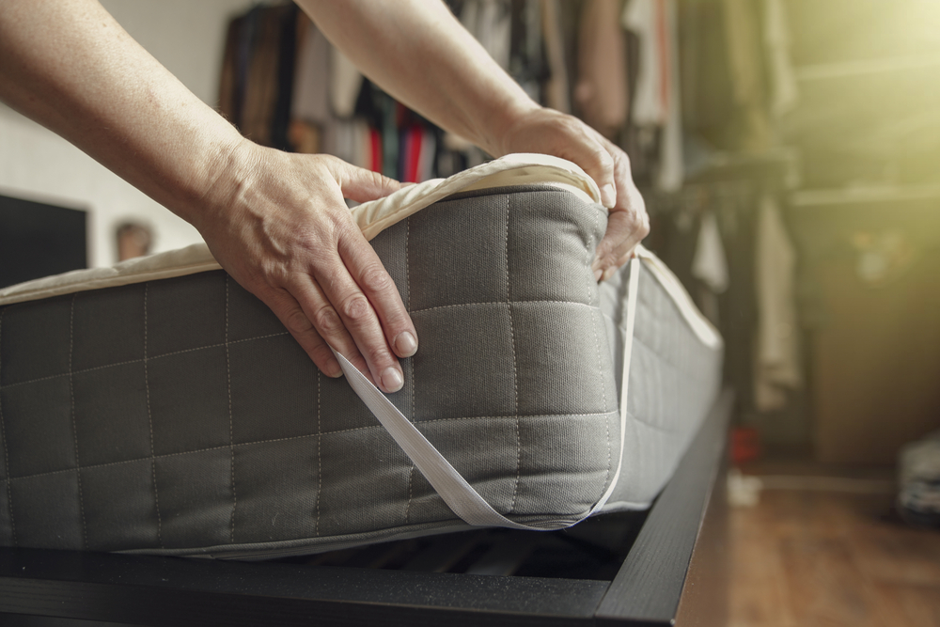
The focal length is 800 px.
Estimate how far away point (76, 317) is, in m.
0.598
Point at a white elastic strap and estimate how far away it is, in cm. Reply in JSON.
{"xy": [448, 473], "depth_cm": 49.4}
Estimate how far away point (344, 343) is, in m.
0.517
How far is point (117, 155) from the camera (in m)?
0.516
